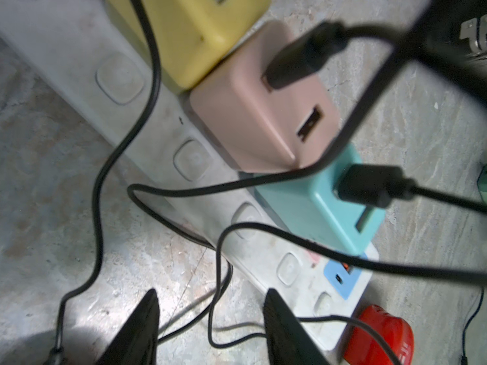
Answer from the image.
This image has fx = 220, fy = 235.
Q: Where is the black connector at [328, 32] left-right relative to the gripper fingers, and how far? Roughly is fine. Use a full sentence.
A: The off-center distance of the black connector at [328, 32] from the gripper centerline is 1 in right.
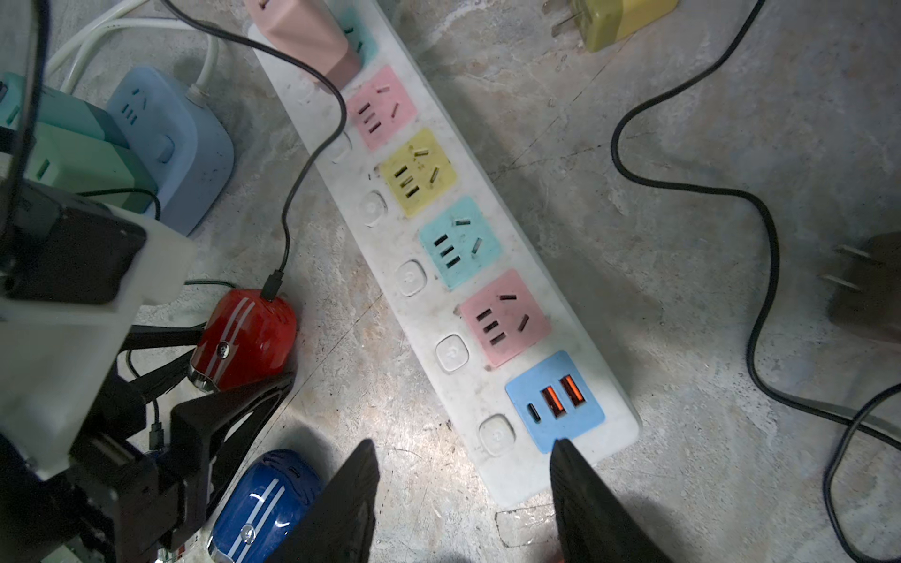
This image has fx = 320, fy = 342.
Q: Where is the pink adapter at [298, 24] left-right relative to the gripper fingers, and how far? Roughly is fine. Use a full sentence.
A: The off-center distance of the pink adapter at [298, 24] from the gripper centerline is 3 in left.
